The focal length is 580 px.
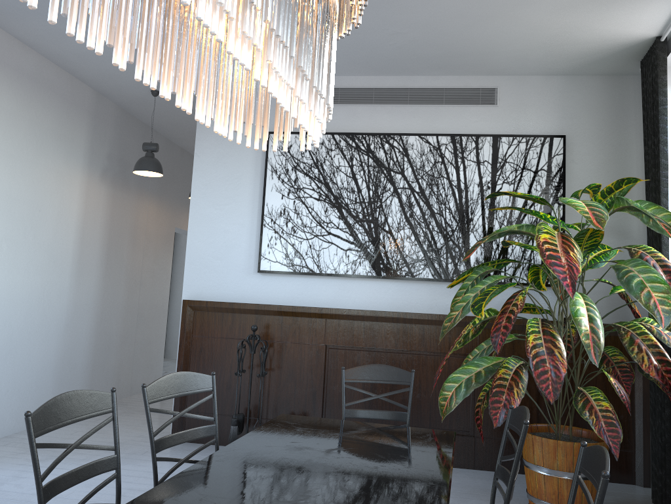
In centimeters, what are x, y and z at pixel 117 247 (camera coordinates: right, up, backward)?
(-248, -21, -660)

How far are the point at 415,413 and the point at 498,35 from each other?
3.06 meters

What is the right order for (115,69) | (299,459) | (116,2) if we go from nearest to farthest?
(116,2), (299,459), (115,69)

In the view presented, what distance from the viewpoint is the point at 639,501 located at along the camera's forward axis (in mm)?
4094

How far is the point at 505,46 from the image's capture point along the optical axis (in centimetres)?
451

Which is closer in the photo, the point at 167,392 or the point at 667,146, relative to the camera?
the point at 167,392

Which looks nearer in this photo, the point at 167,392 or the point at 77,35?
the point at 77,35

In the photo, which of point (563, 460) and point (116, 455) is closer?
point (116, 455)

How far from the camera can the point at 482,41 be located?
4.44 metres

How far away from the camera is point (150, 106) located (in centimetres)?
647

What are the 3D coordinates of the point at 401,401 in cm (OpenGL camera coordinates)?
(55, -144, -485)

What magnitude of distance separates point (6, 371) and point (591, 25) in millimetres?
5333

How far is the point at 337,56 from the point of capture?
4862mm

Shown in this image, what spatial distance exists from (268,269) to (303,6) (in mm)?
4045

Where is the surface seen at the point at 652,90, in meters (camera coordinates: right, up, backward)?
(2.36, 1.03, -4.32)

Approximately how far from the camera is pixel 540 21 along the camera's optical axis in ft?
13.4

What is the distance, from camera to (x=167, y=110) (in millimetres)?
6578

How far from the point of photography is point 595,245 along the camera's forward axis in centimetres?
355

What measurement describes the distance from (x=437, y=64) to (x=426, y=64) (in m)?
0.09

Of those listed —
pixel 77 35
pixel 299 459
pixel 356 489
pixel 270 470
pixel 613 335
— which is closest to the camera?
pixel 77 35

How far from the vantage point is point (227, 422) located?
16.4 feet

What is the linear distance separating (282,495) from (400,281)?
330cm

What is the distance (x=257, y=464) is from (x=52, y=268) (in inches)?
163
